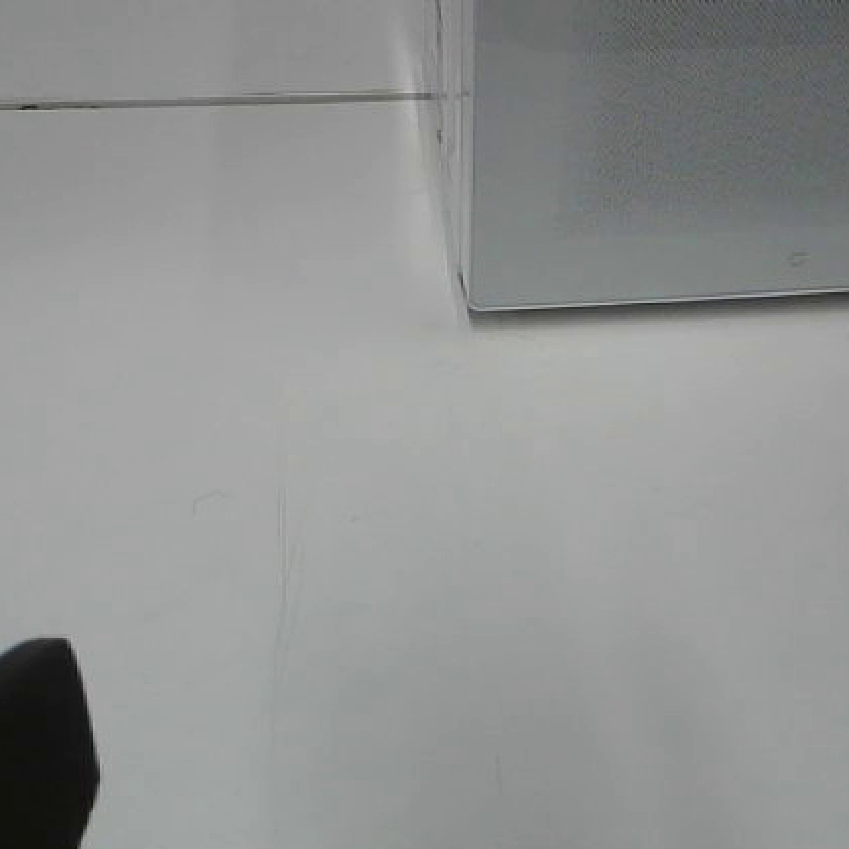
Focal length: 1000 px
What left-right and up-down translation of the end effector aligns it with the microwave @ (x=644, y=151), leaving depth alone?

2.9 inches to the right, 1.3 inches up

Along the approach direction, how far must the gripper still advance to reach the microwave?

14.9 inches

